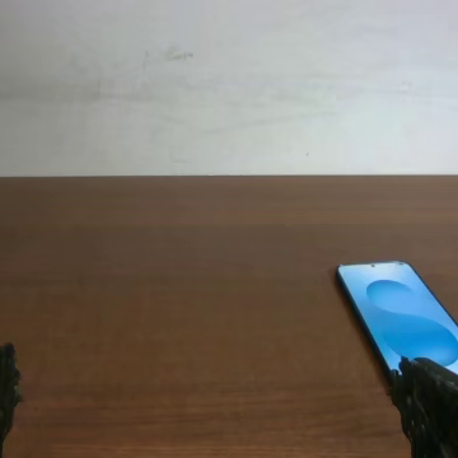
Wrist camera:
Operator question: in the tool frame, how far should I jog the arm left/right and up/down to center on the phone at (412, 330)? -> The gripper should go 16.1cm to the right and 14.7cm down.
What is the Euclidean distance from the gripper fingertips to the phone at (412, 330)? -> My estimate: 29.1cm.
